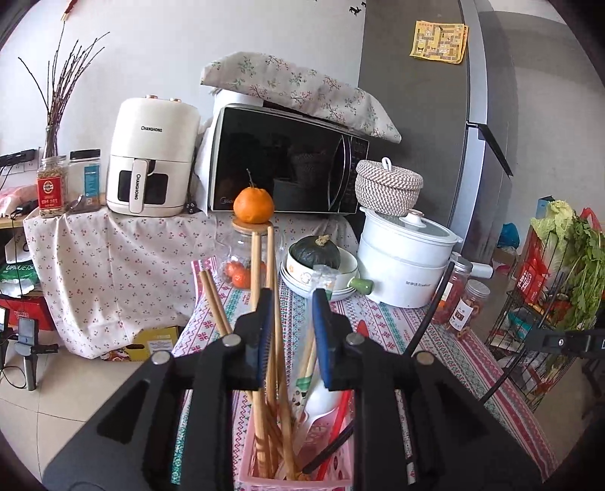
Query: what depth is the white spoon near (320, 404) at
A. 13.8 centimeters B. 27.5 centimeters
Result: A
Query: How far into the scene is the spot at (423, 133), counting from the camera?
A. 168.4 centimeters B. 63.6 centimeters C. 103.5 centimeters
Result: B
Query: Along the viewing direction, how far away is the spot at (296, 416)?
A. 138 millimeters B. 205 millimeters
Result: A
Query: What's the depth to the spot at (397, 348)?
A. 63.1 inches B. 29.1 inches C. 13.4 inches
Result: C
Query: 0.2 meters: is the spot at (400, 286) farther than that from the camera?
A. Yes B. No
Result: A
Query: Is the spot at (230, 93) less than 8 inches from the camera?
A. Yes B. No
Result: B
